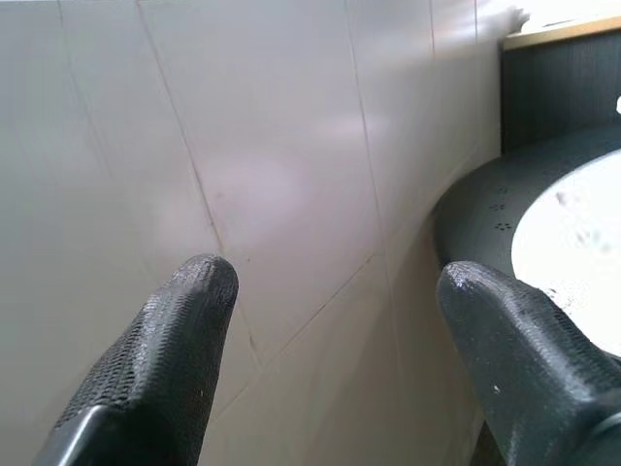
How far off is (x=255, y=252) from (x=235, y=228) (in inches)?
1.04

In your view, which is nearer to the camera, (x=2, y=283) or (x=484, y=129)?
(x=2, y=283)

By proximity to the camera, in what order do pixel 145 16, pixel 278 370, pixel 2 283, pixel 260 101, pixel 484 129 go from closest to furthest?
1. pixel 2 283
2. pixel 145 16
3. pixel 260 101
4. pixel 278 370
5. pixel 484 129

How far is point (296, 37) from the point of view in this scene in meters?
0.284

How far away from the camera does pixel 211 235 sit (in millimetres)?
241

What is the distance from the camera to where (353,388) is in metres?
0.419

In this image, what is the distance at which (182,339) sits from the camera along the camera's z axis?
6.8cm

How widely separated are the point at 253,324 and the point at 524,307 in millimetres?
230

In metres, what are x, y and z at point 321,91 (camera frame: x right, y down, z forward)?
(0.007, -0.114, 0.316)

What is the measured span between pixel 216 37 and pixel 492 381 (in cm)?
22.8

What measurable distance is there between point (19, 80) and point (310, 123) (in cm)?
19.4

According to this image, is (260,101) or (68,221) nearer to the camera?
(68,221)

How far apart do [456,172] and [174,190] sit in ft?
1.725

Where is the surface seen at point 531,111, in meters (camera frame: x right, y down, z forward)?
(0.457, -0.255, 0.813)

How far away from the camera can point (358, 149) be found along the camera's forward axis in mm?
372

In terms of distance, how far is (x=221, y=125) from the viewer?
0.780ft

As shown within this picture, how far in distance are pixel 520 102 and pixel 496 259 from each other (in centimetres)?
59.5

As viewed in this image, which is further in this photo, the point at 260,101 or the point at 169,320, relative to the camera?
the point at 260,101

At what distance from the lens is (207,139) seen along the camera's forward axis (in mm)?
230

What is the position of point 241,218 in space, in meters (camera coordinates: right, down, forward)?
(-0.047, -0.009, 0.259)

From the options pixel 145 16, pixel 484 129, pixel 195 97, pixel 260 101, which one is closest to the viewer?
pixel 145 16

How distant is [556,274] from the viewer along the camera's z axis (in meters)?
0.333

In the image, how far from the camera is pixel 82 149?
0.577ft
